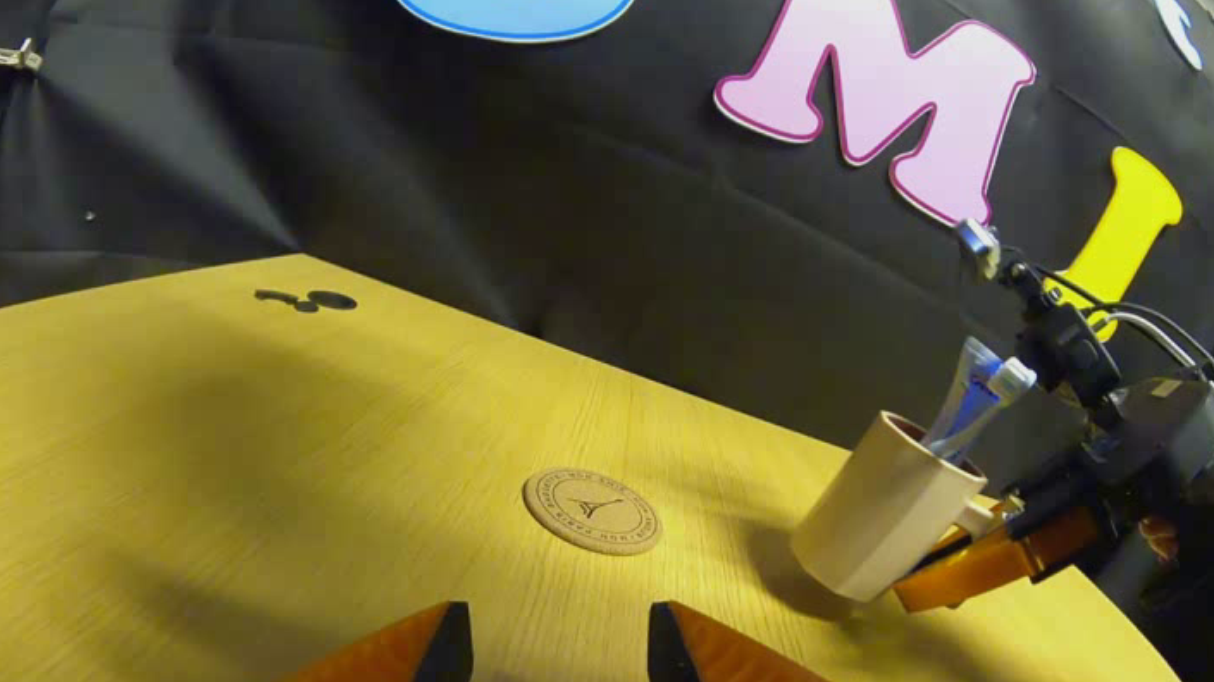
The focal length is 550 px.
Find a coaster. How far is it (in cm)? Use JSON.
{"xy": [593, 508], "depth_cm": 33.9}
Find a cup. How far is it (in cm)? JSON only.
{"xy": [879, 531], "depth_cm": 26.4}
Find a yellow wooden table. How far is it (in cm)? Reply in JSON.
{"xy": [126, 491], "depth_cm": 18.9}
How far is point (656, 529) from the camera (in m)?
0.34
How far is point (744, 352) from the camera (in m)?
0.64
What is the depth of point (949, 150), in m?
0.47
